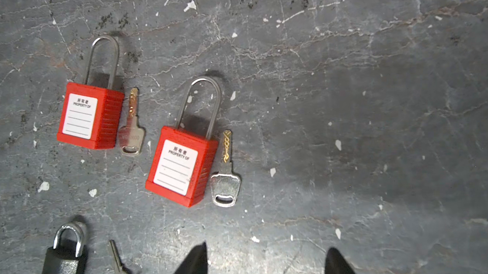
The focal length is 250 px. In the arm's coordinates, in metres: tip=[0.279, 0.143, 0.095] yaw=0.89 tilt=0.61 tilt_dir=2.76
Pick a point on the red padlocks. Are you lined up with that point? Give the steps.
Red padlocks: at (90, 116)
Where the gripper would land if lowered straight down: (287, 204)
Gap right in the image ≈ -0.150 m
Gap up in the image ≈ 0.063 m
Image right, in the arm's axes = (cos(yaw), sin(yaw)) = (cos(0.89), sin(0.89)) = (0.629, 0.777)
Image up, in the arm's axes = (-sin(yaw), cos(yaw)) = (-0.777, 0.629)
Move = gap right × image right + gap up × image up = -0.150 × (0.629, 0.777) + 0.063 × (-0.777, 0.629) = (-0.143, -0.077) m
New position = tip + move = (0.279, 0.143) + (-0.143, -0.077) = (0.136, 0.066) m
Distance to move = √((-0.143)² + (-0.077)²) = 0.162 m
Lined up (within 0.02 m)? 0.162 ≥ 0.02, so no
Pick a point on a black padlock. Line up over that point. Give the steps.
Black padlock: at (62, 270)
Where the gripper would land if lowered straight down: (287, 204)
Gap right in the image ≈ -0.179 m
Gap up in the image ≈ -0.052 m
Image right, in the arm's axes = (cos(yaw), sin(yaw)) = (cos(0.89), sin(0.89)) = (0.629, 0.777)
Image up, in the arm's axes = (-sin(yaw), cos(yaw)) = (-0.777, 0.629)
Move = gap right × image right + gap up × image up = -0.179 × (0.629, 0.777) + (-0.052) × (-0.777, 0.629) = (-0.072, -0.172) m
New position = tip + move = (0.279, 0.143) + (-0.072, -0.172) = (0.207, -0.029) m
Distance to move = √((-0.072)² + (-0.172)²) = 0.186 m
Lined up already (within 0.02 m)? 0.186 ≥ 0.02, so no
